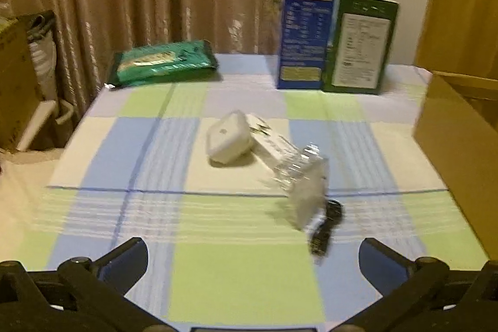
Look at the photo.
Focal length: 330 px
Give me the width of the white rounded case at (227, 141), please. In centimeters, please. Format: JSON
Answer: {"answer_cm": 6.5}
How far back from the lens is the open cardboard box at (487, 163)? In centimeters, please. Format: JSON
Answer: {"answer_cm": 32.2}
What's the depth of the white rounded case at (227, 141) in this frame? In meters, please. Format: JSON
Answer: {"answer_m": 0.405}
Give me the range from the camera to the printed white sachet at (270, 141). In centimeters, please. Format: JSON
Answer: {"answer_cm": 43.5}
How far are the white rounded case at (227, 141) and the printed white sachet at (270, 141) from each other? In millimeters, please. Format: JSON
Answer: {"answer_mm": 63}
